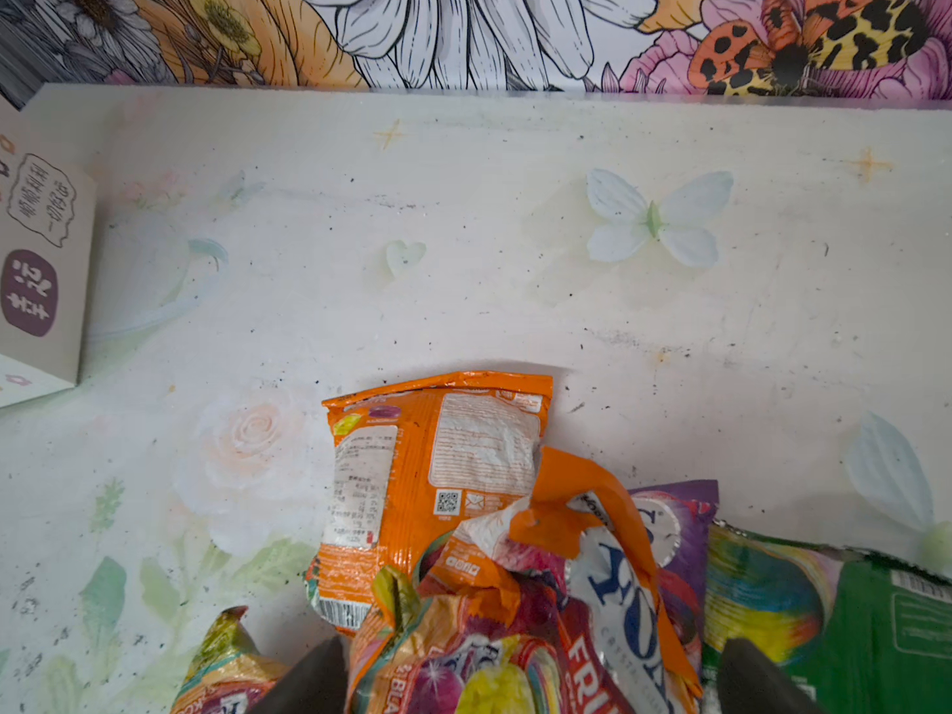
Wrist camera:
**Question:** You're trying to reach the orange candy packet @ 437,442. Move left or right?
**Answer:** I'm going with left.

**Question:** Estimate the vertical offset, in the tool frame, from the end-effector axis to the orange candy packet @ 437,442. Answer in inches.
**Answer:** Move 1 in down.

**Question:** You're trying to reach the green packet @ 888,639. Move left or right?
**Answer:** I'm going with right.

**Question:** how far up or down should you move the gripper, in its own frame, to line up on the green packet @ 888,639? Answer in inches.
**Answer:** Move 2 in down.

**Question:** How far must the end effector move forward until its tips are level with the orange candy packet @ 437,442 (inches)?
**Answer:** The orange candy packet @ 437,442: 5 in.

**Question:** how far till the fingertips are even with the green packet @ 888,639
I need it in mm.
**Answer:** 41 mm in the pointing direction.

